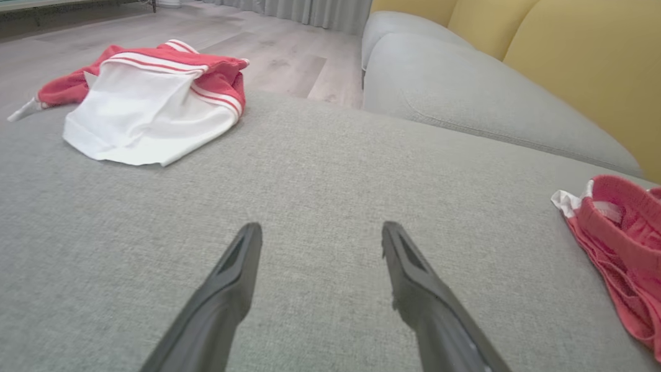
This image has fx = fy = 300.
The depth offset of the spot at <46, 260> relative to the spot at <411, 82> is -59.3 cm.
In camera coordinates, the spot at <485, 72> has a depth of 91.3 cm.
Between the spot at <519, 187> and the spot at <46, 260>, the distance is 37.6 cm.
